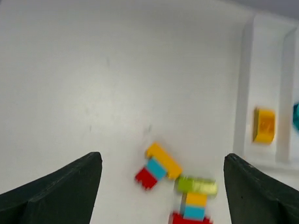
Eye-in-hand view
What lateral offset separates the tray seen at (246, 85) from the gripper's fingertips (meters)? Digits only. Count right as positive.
+0.141
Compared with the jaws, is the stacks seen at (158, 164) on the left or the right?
left
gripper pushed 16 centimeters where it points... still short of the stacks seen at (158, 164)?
No
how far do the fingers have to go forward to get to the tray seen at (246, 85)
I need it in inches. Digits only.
10.7
